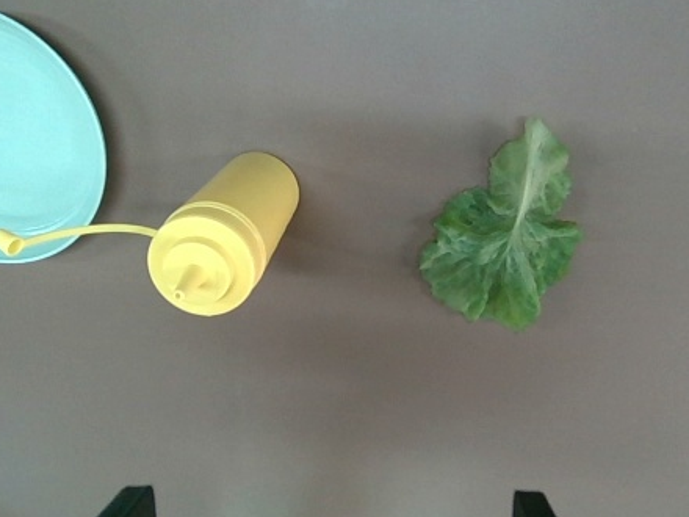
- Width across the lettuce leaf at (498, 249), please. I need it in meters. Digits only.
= 0.105
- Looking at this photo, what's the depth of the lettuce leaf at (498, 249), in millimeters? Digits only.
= 482
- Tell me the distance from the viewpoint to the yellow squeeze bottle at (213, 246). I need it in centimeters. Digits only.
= 32.8
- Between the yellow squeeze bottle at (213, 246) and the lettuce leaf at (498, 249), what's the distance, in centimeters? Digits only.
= 24.0
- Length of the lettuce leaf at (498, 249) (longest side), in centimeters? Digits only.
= 15.4
